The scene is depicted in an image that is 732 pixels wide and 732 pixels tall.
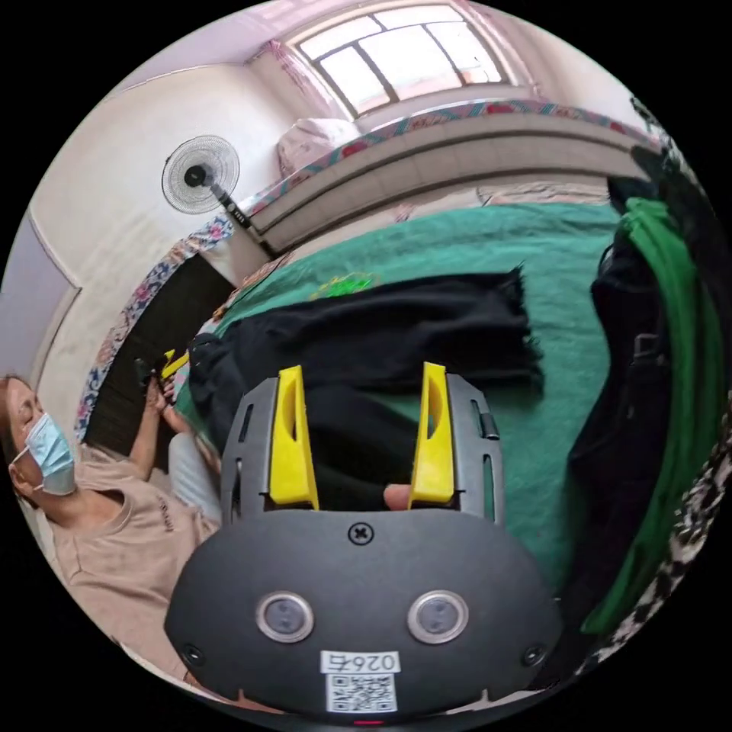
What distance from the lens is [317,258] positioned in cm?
180.7

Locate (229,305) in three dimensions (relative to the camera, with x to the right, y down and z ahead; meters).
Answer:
(-2.027, -1.017, 2.746)

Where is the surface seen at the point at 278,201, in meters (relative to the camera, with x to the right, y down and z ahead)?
(-1.549, -3.078, 2.928)

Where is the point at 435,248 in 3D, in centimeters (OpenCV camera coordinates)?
(41.9, -73.2, 110.0)

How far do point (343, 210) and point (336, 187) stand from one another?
1.408ft

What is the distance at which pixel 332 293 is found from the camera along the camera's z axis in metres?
1.40

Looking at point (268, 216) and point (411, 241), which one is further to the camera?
point (268, 216)

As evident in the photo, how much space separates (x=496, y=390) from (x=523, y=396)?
87 millimetres

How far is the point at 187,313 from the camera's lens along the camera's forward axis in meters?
2.68

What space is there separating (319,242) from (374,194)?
59.21 inches

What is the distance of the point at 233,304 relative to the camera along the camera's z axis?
263.9 cm

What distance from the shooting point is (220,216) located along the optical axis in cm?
289.7

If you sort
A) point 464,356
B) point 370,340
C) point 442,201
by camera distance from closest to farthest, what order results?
point 464,356
point 370,340
point 442,201

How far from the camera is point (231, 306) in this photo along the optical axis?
2668 millimetres

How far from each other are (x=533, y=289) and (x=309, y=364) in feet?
3.60

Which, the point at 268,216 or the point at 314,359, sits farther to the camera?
the point at 268,216

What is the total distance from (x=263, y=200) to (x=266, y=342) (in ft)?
11.71

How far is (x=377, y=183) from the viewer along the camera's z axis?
248.6 centimetres

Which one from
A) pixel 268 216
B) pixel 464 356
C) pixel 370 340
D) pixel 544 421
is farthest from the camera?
pixel 268 216

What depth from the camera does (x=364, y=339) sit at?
97.9 cm

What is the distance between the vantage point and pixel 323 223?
3268 mm

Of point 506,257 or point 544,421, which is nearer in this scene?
point 544,421

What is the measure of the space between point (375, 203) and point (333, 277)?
7.801 ft
